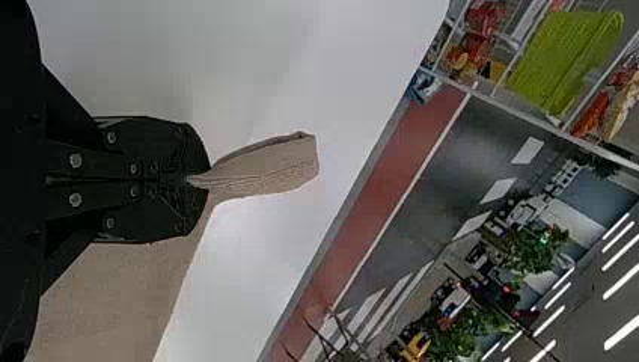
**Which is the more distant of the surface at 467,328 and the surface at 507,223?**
the surface at 467,328

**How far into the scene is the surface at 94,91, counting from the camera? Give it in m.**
0.24 m, roughly.

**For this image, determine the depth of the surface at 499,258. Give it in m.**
Around 8.09 m.

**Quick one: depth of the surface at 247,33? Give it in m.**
About 0.29 m from the camera.

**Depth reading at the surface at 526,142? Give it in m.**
That's 5.65 m.

